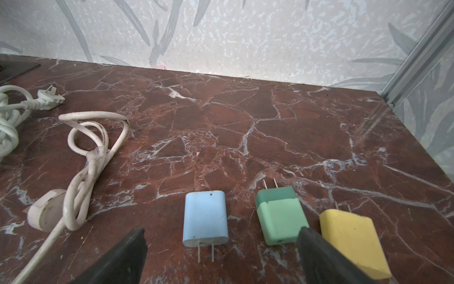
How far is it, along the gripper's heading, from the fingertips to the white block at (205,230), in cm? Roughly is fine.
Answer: 3 cm.
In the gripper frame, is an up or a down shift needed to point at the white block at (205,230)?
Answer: Down.
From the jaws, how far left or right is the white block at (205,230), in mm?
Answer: Left by 15 mm.
